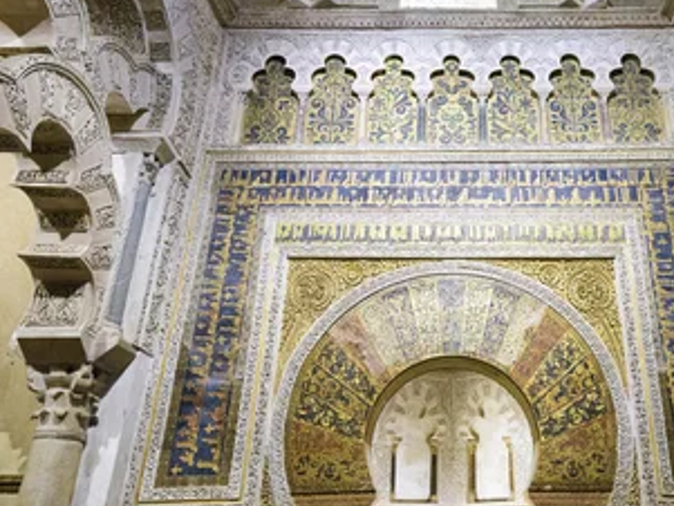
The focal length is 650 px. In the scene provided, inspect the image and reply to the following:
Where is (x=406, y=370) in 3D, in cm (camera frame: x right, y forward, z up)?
(52, 469, -86)

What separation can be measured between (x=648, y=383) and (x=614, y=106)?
2.57m

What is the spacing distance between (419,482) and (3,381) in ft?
16.1

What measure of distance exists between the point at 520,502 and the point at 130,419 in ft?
16.1

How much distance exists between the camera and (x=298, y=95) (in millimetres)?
6052

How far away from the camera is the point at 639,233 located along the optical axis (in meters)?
4.88

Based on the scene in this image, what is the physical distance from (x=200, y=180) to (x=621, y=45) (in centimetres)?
392

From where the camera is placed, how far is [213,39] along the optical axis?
20.6ft

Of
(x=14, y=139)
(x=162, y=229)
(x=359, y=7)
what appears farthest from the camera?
(x=359, y=7)

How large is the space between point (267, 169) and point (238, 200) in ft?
1.23

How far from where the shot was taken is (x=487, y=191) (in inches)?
207

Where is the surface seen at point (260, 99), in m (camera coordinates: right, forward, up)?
(-0.64, 6.14, 1.37)

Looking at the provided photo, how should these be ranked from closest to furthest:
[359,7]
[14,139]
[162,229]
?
[14,139] → [162,229] → [359,7]

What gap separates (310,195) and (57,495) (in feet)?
9.12

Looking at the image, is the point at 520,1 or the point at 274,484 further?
the point at 520,1

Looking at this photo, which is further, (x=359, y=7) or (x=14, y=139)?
(x=359, y=7)

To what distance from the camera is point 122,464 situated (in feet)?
15.0

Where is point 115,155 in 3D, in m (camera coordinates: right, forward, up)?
(-1.63, 5.33, 0.72)

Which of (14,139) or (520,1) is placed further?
(520,1)

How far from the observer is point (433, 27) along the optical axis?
6.07 m

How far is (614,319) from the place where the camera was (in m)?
4.61

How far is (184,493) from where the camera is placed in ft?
14.8

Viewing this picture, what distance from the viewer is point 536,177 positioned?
5.25 meters
